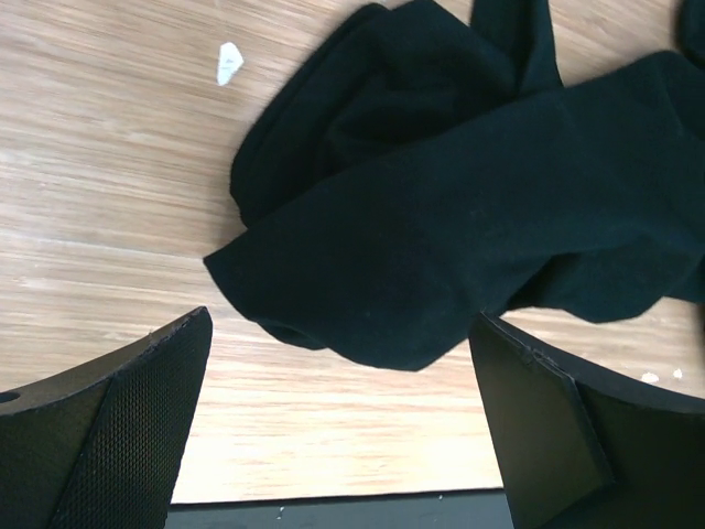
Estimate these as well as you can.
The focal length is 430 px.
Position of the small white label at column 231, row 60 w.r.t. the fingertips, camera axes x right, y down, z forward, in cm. (-4.6, -10.2, 2.4)
